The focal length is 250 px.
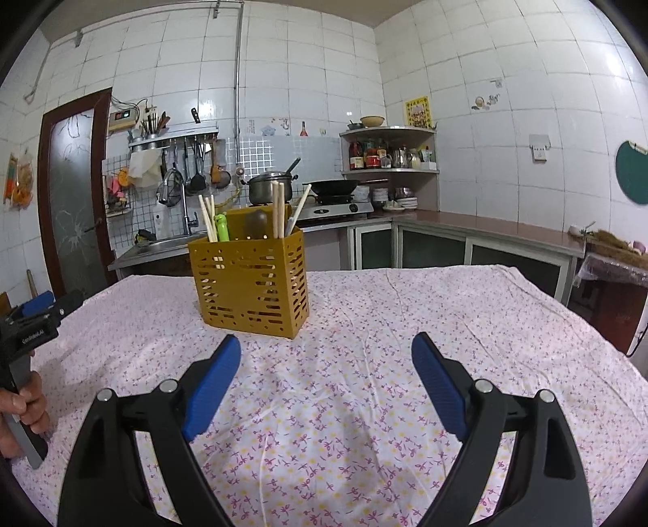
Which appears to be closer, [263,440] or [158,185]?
[263,440]

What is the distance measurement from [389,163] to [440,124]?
0.535 metres

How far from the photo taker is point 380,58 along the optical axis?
69.02 inches

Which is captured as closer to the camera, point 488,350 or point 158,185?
point 488,350

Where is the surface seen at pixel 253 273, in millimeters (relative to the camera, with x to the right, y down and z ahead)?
(-88, 8, 299)

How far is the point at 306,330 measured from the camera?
329mm

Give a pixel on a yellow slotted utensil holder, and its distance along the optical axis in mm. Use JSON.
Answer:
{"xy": [253, 282], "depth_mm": 303}

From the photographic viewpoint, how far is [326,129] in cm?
172.5

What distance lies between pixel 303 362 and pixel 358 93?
2.221 meters

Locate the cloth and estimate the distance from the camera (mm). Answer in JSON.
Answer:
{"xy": [446, 308], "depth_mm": 345}

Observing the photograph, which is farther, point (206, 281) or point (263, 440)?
point (206, 281)

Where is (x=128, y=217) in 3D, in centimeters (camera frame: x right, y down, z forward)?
(-123.9, -30.8, 118.9)

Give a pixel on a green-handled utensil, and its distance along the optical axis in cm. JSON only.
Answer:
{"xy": [222, 229], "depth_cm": 36.6}

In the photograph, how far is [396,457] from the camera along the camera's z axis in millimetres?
139

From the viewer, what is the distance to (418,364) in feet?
0.331

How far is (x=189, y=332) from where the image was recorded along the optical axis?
0.320 meters

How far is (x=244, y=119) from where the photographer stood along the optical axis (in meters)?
1.409

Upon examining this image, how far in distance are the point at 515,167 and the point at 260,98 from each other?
68.95 inches

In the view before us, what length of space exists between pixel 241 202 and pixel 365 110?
52.45 inches

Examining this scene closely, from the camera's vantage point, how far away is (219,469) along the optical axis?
12.9 cm

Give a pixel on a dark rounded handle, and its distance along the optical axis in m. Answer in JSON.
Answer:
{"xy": [256, 223], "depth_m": 0.359}
